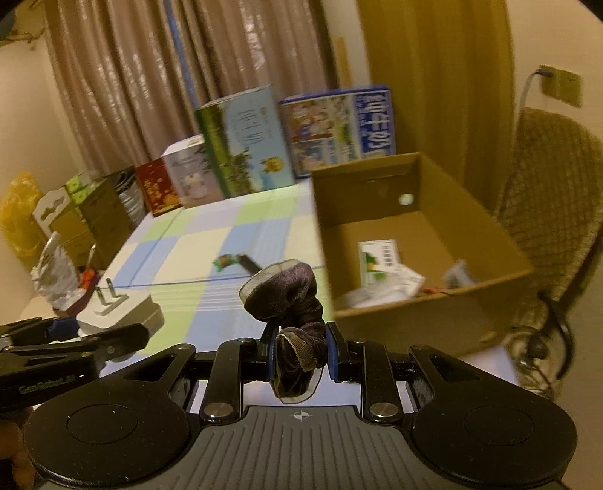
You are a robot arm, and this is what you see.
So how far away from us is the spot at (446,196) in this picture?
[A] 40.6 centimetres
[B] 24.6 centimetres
[A] 40.6 centimetres
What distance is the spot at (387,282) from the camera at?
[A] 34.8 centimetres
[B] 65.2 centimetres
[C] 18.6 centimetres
[A] 34.8 centimetres
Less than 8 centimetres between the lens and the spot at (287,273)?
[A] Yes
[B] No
[B] No
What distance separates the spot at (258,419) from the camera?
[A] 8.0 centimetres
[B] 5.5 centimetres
[B] 5.5 centimetres
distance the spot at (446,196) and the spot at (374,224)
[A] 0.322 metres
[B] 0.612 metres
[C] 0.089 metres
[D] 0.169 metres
[D] 0.169 metres
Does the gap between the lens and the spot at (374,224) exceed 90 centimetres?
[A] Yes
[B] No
[B] No
